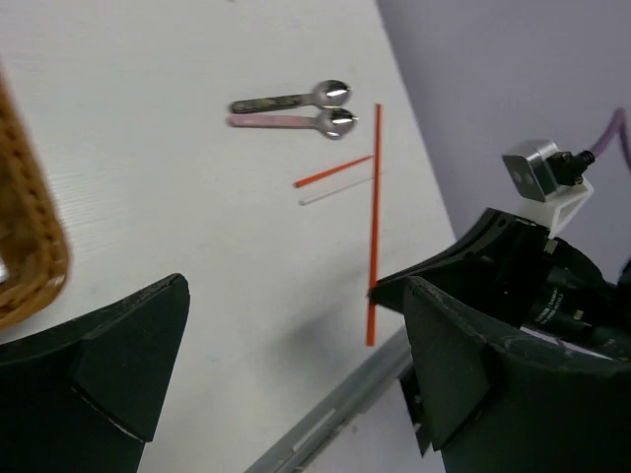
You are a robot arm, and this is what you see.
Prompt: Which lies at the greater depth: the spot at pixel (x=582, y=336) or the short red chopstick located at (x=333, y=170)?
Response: the short red chopstick located at (x=333, y=170)

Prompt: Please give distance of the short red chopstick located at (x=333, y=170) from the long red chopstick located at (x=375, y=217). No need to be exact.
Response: 100 millimetres

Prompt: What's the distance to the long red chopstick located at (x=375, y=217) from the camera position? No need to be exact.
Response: 580 millimetres

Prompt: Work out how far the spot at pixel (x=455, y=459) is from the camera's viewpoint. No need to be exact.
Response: 96 millimetres

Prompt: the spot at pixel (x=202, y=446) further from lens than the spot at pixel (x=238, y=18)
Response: no

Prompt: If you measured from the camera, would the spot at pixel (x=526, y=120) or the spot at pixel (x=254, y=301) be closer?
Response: the spot at pixel (x=254, y=301)

